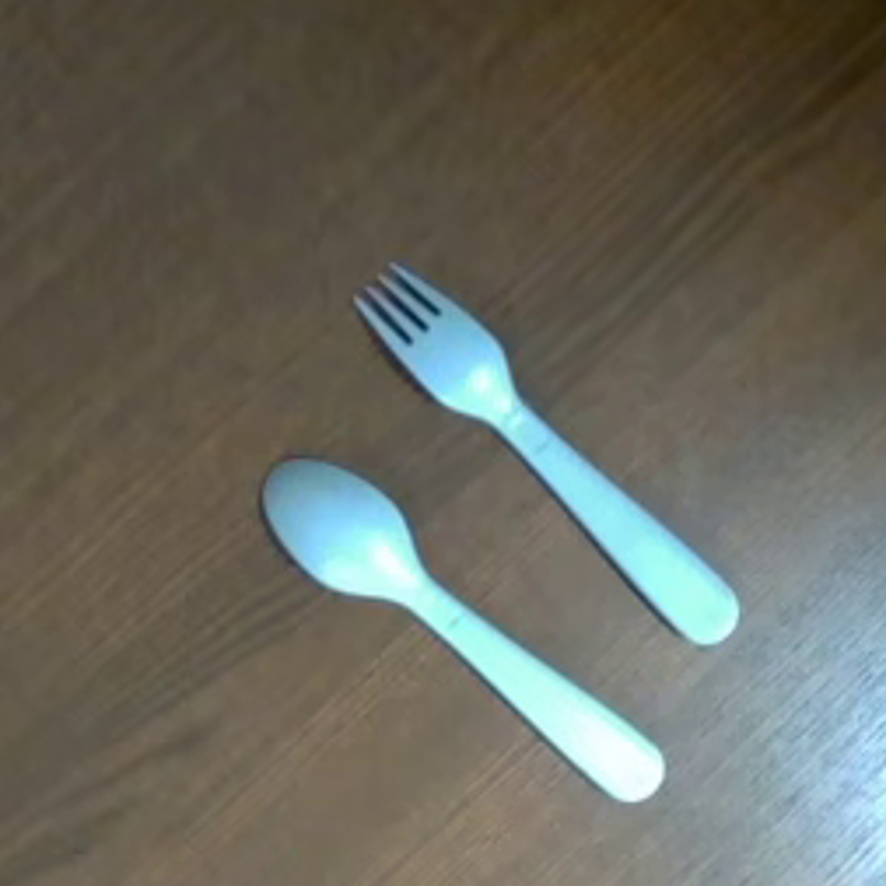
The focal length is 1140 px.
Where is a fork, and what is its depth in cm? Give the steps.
Pixel: (432, 337)
Endpoints: (377, 282), (726, 631)
Size in the image = √((726 − 377)² + (631 − 282)²) = 494 px
Physical size ≈ 15.9 cm
Distance from the camera = focal length × physical size / size in the image = 1140 × 15.9 / 494 = 36.7 cm
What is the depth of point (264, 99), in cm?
34.6
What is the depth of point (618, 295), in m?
0.36
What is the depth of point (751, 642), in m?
0.38
